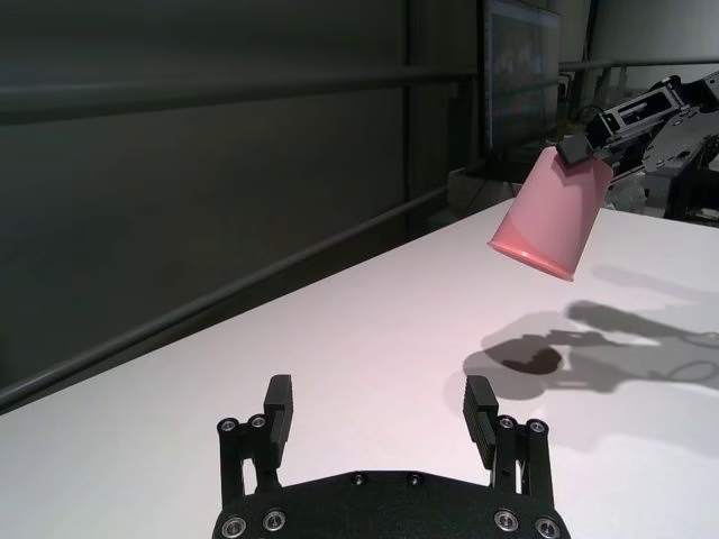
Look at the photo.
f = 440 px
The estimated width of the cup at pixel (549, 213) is 5.4 cm.
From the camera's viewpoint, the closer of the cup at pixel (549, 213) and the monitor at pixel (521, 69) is the cup.
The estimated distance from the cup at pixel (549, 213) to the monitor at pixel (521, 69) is 102.2 cm.
